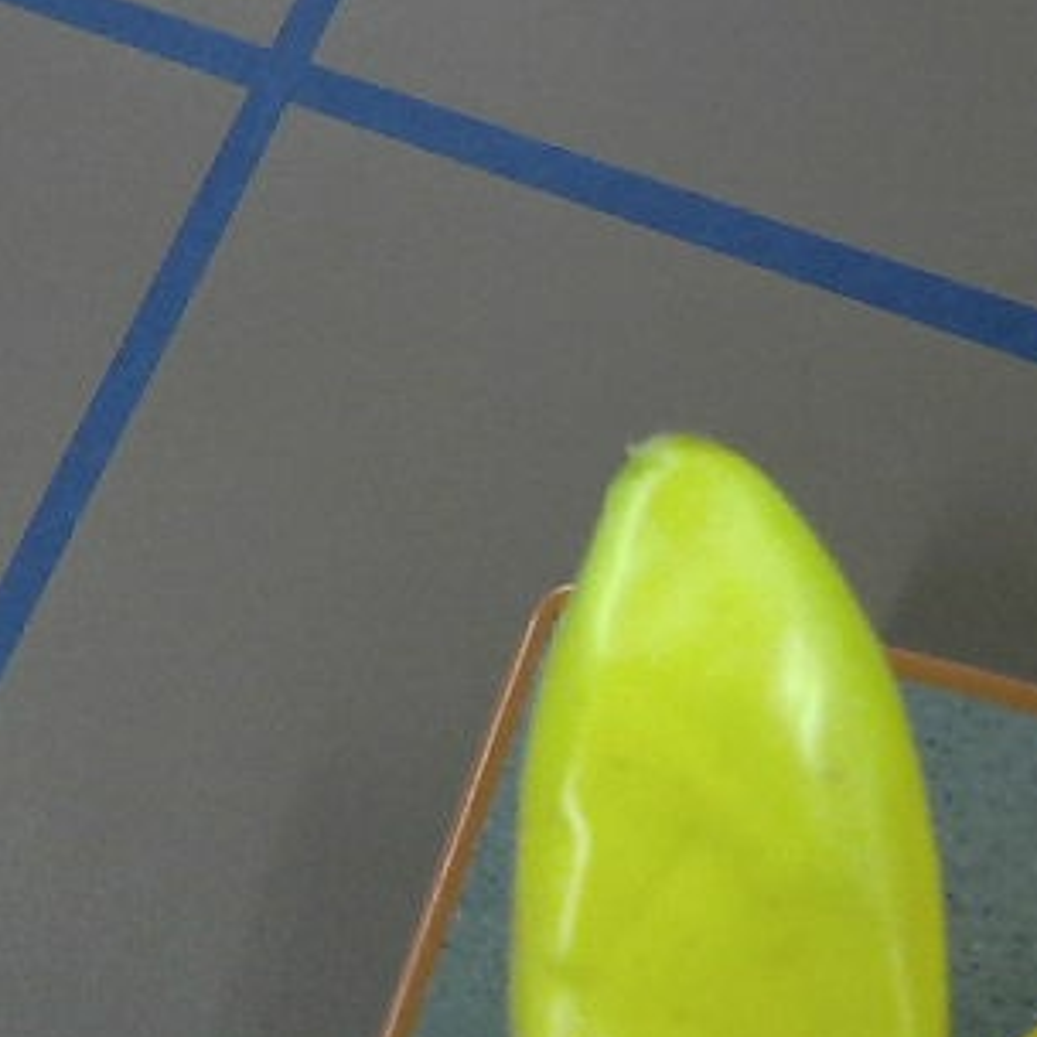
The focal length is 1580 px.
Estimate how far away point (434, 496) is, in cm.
31.5
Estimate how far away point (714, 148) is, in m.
0.322
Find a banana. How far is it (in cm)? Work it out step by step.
Location: (728, 902)
Endpoints: (523, 787), (922, 787)
Size in pixels = 922 - 523 = 399 px
True size ≈ 3.4 cm
Depth = focal length · true size / size in pixels = 1580 · 3.4 / 399 = 13.5 cm
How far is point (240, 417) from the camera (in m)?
0.329
